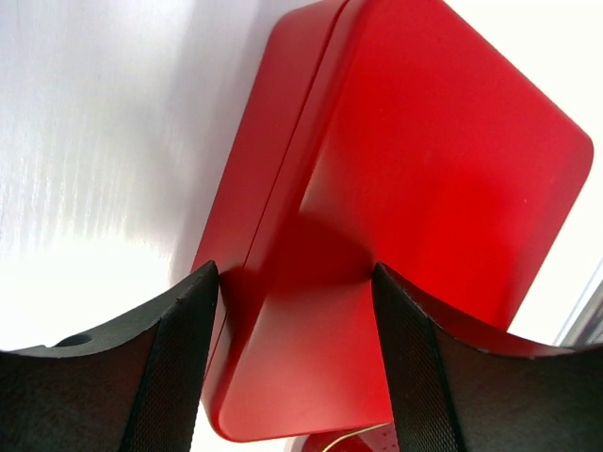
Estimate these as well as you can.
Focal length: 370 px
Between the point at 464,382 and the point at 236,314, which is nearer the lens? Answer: point at 464,382
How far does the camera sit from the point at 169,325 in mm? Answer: 93
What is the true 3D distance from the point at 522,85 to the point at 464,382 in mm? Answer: 138
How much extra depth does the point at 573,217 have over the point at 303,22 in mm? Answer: 216
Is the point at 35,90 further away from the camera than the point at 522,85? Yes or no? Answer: no
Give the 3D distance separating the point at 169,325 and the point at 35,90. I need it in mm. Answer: 101
